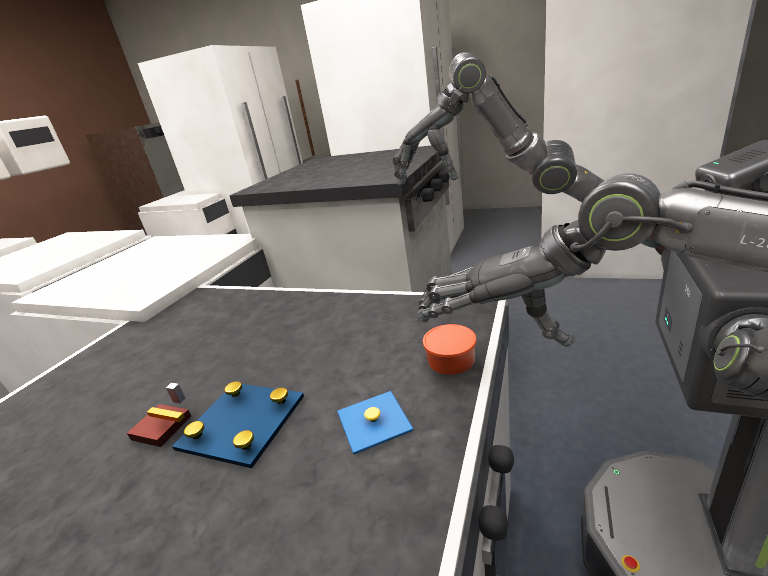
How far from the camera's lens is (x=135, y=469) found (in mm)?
895

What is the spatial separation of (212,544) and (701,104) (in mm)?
3277

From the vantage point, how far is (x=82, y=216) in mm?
5442

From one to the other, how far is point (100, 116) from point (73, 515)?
6477mm

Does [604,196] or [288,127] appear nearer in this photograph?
[604,196]

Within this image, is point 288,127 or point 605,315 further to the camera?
point 288,127

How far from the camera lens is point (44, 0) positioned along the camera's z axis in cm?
497.1

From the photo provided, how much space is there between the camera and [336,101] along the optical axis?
345.6 cm

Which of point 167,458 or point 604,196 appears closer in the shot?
point 604,196

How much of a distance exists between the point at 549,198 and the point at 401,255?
1732 millimetres

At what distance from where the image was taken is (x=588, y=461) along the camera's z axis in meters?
1.804

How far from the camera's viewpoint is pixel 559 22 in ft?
8.361

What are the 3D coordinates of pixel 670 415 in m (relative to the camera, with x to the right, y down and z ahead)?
(1.373, 0.611, 1.955)

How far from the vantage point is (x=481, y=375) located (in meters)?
0.995

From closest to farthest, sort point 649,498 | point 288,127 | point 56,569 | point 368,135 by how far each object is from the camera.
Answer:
point 56,569
point 649,498
point 368,135
point 288,127

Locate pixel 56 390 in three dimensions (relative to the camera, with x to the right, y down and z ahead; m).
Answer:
(-0.982, 0.307, 1.223)

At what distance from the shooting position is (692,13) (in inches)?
91.65

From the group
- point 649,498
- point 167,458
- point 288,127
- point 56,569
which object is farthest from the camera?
point 288,127

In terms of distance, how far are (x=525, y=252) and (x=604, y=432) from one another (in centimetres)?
181.2

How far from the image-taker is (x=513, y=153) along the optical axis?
0.995 meters

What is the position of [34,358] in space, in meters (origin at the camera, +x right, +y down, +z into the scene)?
(-1.998, 0.403, 2.332)

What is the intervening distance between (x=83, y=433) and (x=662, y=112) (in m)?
3.314

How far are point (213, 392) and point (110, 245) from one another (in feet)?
6.314
